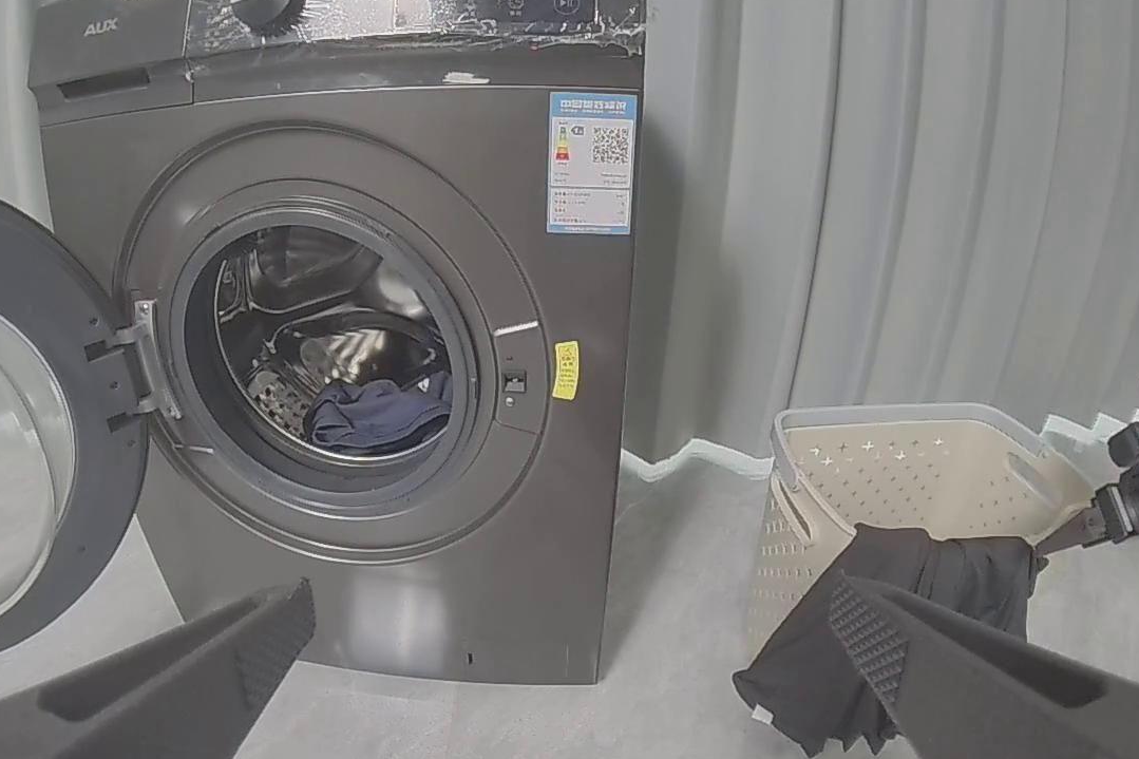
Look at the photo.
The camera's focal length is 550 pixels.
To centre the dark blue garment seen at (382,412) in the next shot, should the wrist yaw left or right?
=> Left.
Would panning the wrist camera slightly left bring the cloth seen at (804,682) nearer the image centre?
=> No.
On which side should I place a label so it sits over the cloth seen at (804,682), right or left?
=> Right.
